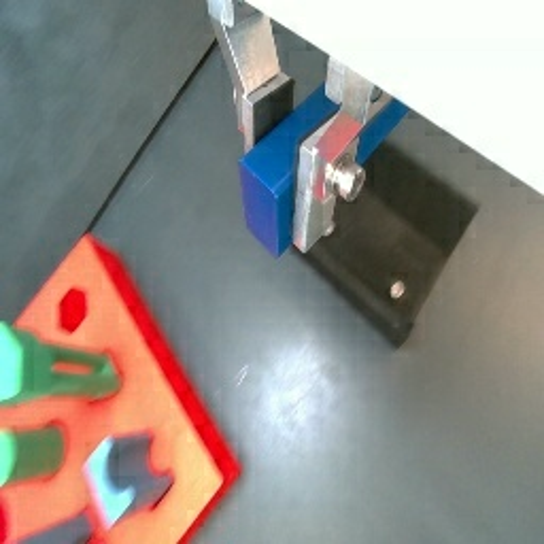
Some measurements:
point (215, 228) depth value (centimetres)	35.9
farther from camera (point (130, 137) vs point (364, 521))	point (130, 137)
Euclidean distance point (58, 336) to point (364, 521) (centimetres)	30.6
